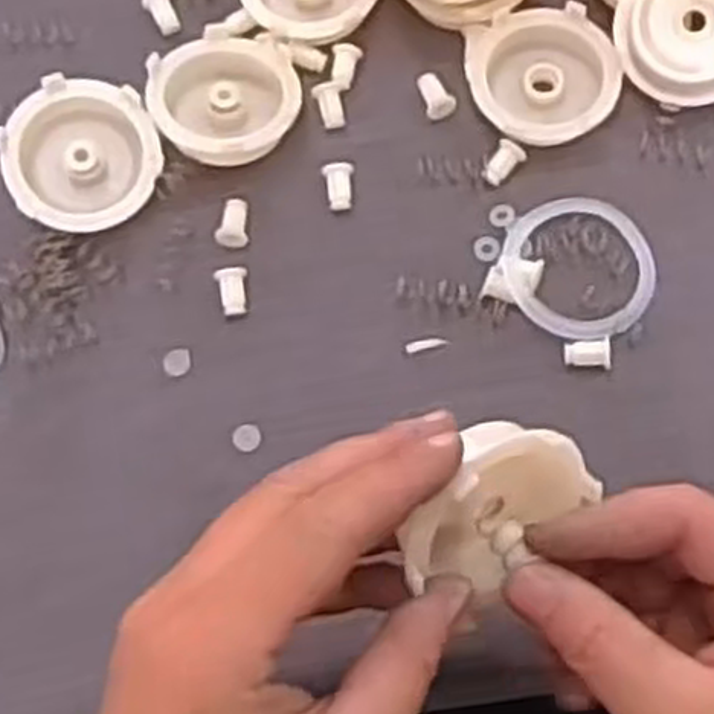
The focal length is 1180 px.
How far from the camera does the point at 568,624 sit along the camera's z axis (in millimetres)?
275

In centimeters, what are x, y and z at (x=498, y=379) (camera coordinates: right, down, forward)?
(4.8, 0.8, 40.3)

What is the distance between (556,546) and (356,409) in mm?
133

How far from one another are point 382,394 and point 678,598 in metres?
0.134

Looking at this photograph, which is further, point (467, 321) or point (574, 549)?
point (467, 321)

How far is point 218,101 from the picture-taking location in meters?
0.427

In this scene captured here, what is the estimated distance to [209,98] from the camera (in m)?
0.428

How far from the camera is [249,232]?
423 mm

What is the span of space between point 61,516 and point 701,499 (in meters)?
0.219

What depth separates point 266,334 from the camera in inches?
16.32

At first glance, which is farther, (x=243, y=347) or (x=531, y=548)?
(x=243, y=347)

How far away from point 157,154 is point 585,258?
0.156 meters

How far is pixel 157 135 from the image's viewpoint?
424 mm

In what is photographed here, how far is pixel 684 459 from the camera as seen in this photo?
390 mm

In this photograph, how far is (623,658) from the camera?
271mm

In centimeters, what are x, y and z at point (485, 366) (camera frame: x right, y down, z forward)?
(4.4, 0.3, 40.5)

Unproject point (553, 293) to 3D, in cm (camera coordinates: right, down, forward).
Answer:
(6.8, -2.2, 41.0)

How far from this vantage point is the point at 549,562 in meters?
0.281

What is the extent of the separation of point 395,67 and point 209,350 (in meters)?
0.129

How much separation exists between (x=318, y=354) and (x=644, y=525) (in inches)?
6.29

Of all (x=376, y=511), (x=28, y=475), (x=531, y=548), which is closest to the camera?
(x=376, y=511)

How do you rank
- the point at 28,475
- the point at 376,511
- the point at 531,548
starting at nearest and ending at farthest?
the point at 376,511 → the point at 531,548 → the point at 28,475
